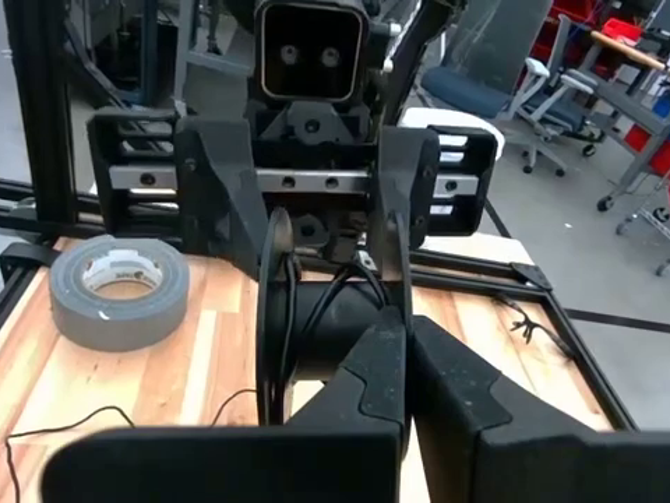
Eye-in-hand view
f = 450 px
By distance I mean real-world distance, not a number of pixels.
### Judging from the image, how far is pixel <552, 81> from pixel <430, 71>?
Somewhere around 1.161 m.

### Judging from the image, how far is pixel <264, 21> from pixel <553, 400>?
Somewhere around 0.587 m.

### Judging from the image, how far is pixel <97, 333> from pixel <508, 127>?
Somewhere around 3.704 m.

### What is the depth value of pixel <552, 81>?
About 3.255 m from the camera.

